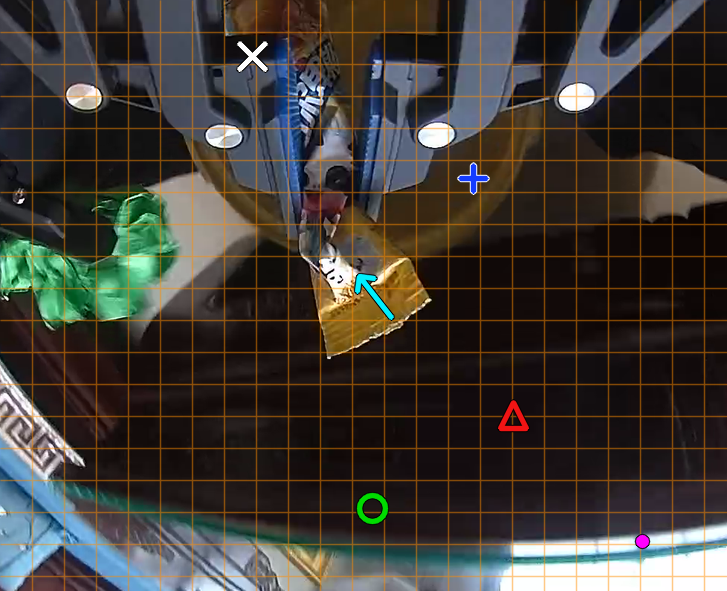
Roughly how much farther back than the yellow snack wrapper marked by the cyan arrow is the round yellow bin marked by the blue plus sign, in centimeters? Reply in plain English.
It's 24.7 cm deeper.
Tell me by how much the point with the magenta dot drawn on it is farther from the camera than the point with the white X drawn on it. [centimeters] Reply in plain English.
About 6.3 cm further away.
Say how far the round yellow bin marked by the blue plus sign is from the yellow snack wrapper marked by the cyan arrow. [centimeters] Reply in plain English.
Somewhere around 27.8 cm.
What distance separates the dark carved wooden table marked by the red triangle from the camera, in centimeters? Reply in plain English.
22.7 cm, roughly.
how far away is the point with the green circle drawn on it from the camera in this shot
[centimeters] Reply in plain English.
19.8 cm, roughly.
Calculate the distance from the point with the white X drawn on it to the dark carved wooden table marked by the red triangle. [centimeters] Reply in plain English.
Around 21.4 cm.
